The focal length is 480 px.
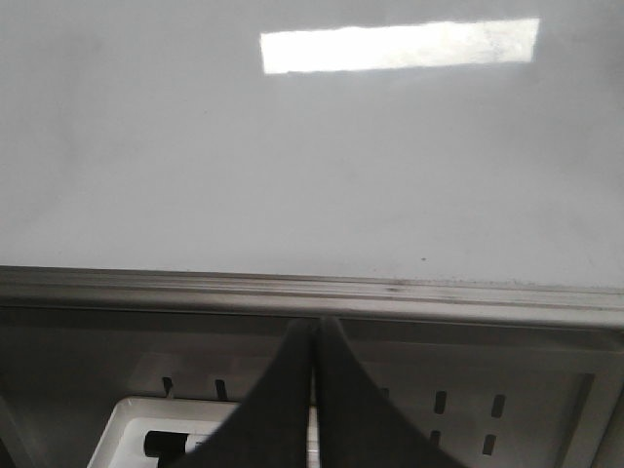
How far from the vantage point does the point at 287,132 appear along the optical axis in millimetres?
264

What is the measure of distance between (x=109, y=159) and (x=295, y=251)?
4.70 inches

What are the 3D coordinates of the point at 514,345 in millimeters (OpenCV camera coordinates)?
(107, 66, 261)

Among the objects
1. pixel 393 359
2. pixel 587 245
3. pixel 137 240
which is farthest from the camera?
pixel 393 359

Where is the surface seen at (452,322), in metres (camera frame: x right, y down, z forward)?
(0.068, 0.049, 0.238)

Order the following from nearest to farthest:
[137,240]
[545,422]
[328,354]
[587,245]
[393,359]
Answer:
[328,354] → [587,245] → [137,240] → [393,359] → [545,422]

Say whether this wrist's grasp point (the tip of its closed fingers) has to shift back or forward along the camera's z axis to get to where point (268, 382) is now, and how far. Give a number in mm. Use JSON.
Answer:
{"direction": "back", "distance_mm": 34}

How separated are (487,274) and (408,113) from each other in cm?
9.4

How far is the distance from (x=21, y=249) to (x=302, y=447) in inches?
10.26

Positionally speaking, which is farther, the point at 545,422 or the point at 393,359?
the point at 545,422

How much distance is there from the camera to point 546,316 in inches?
9.17

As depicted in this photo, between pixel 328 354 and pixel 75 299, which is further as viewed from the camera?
pixel 75 299

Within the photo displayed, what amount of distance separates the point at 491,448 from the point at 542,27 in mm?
290

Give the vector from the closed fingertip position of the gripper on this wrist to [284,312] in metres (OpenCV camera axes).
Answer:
(-0.017, 0.014, 0.129)

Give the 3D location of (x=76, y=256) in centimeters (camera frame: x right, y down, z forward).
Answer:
(-13.2, 1.8, 26.5)

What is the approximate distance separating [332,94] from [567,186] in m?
0.131

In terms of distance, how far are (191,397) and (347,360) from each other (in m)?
0.306

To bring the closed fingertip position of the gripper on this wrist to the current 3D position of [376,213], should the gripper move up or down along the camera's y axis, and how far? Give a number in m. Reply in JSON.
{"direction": "up", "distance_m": 0.038}

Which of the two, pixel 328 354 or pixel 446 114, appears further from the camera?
pixel 446 114

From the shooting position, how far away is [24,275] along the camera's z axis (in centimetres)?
26.4

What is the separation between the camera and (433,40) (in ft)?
0.860

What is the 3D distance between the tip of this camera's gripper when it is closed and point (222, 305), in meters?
0.141

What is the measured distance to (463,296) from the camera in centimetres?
24.0

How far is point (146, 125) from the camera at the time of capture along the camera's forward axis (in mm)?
273

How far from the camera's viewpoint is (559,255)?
240 mm

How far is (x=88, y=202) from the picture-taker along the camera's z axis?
0.270 meters

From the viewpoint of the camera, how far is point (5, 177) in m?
0.277
